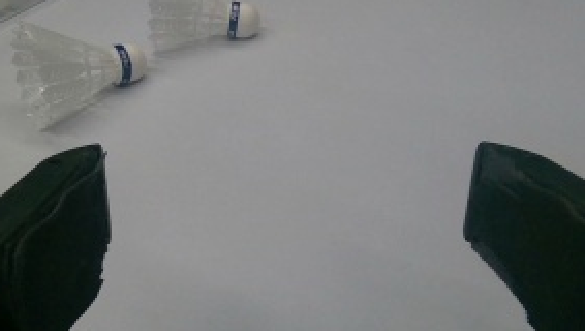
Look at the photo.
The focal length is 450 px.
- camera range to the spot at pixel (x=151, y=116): 26.3 cm
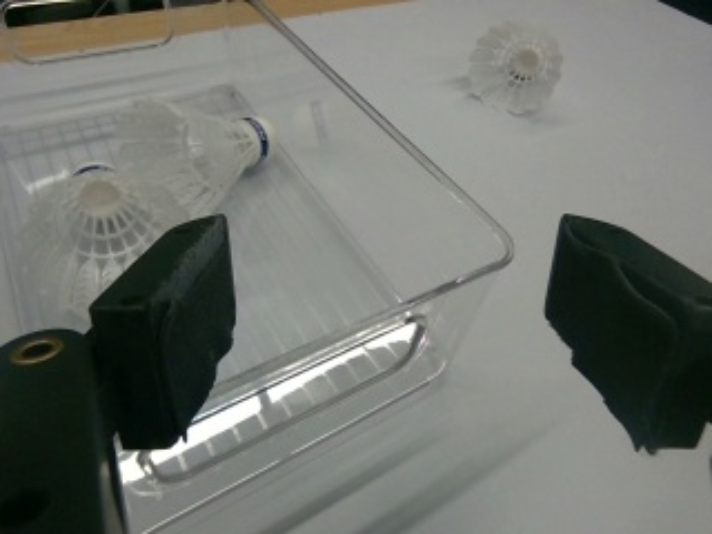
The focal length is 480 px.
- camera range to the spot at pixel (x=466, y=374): 21.0 cm
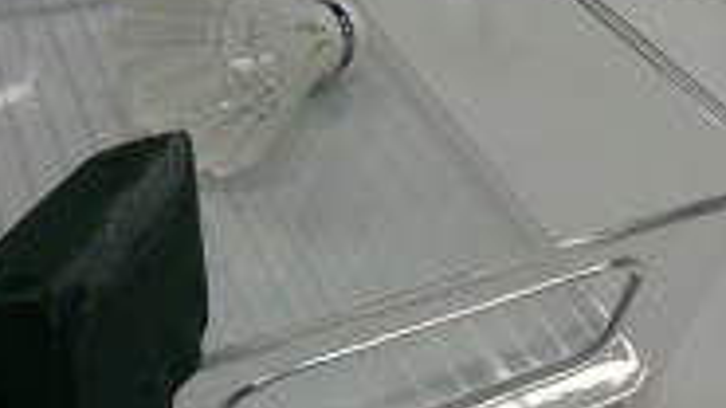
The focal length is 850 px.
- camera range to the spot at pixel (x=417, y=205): 26.4 cm
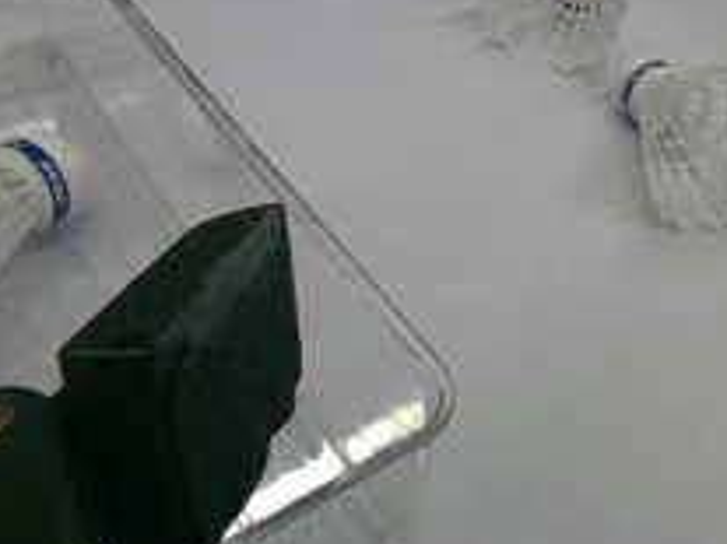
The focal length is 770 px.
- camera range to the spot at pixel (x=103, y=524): 7.8 cm
